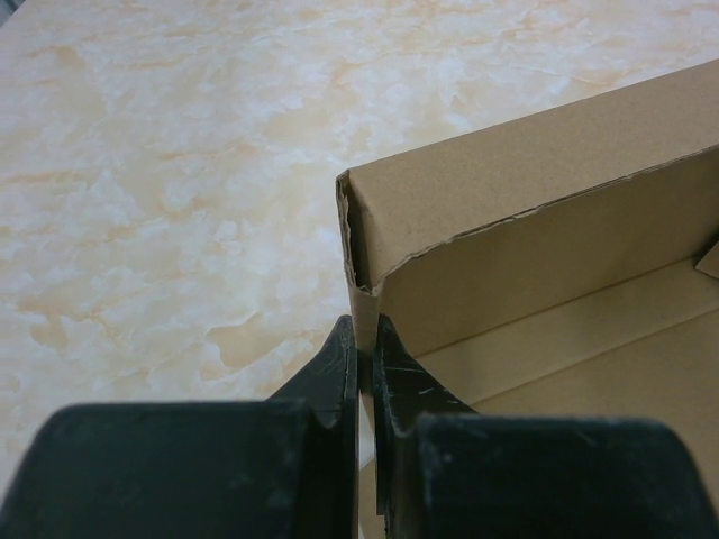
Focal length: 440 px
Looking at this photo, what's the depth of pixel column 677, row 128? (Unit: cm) 12.4 cm
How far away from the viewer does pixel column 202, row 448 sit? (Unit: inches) 1.3 in
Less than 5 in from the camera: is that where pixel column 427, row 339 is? no
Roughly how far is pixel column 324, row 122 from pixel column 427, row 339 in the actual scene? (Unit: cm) 19.9 cm
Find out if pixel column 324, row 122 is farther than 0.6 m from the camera no
